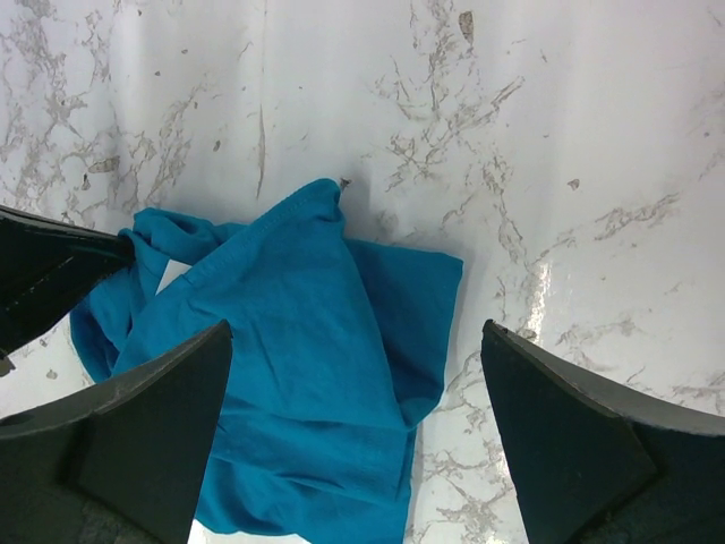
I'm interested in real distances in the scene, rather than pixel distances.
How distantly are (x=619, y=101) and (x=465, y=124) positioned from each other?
0.072 meters

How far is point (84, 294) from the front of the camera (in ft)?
0.814

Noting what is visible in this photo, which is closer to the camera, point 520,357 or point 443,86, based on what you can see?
point 520,357

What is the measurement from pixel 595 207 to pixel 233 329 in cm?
18.7

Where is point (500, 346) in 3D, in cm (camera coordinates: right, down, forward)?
(4.1, 2.2, 13.1)

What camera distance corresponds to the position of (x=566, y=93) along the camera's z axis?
0.699 feet

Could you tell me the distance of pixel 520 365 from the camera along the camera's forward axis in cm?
11.4

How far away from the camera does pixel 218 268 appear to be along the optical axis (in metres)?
0.215

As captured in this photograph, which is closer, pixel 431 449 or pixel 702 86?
pixel 702 86

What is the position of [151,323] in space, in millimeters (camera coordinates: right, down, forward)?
(-104, 25, 219)

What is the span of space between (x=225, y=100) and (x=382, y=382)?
0.609ft

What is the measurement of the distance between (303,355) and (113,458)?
0.438ft

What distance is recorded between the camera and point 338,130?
24.6 centimetres

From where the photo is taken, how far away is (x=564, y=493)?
0.295 ft

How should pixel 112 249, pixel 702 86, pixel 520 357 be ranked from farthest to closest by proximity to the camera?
pixel 112 249 > pixel 702 86 > pixel 520 357

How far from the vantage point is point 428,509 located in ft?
0.873

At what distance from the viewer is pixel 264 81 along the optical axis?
253 millimetres

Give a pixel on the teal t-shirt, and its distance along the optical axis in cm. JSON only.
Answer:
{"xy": [307, 374], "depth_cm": 21.3}
